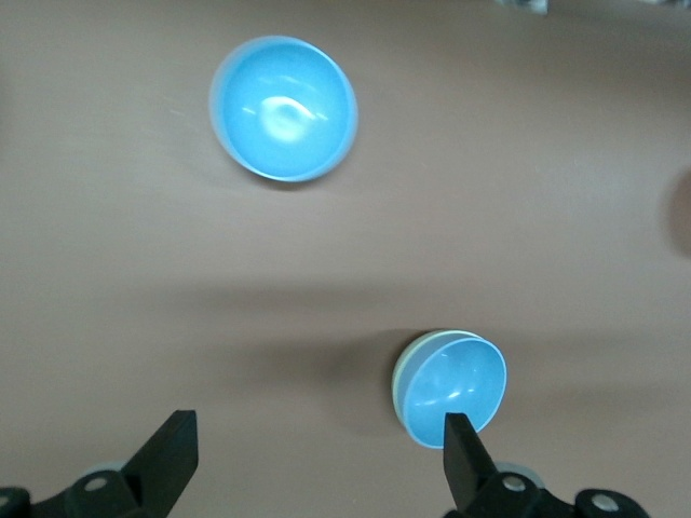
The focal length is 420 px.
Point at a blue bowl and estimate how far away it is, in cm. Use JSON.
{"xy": [282, 99], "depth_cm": 44.1}
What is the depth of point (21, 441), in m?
0.43
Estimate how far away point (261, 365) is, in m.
0.48
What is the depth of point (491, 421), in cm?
54.7
